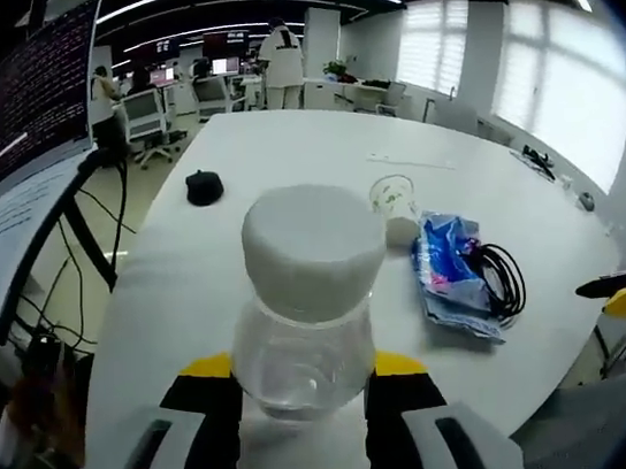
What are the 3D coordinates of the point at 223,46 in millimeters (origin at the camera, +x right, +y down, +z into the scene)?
(-1120, -2487, 2321)

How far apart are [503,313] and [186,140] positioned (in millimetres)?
3484

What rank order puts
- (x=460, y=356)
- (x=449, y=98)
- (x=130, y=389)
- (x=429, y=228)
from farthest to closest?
(x=449, y=98)
(x=429, y=228)
(x=460, y=356)
(x=130, y=389)

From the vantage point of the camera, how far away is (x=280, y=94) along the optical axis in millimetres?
2515

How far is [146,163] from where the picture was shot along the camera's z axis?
2284mm

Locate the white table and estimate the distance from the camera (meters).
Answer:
(272, 146), 0.575 meters

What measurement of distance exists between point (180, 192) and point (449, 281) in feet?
1.46

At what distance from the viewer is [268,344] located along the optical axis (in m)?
0.07

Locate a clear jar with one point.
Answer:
[304, 341]

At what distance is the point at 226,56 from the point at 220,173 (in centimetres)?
318.0

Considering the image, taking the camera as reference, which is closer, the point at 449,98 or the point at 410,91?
the point at 449,98

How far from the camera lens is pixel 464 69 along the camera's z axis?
233.1cm

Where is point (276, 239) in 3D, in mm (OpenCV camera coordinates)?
(-8, 1, 52)

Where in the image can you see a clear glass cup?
(391, 198)

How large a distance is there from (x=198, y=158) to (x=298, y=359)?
57.2 centimetres

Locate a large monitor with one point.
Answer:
(35, 101)

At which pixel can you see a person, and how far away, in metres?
(281, 60), 2.165 metres

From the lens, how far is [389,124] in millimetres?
898

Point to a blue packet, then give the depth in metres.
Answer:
(447, 260), 0.265 metres

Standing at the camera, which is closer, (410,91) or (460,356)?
(460,356)

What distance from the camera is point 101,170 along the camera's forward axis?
7.308 feet

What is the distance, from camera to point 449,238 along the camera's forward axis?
0.939 ft

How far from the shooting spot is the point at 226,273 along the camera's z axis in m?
0.26
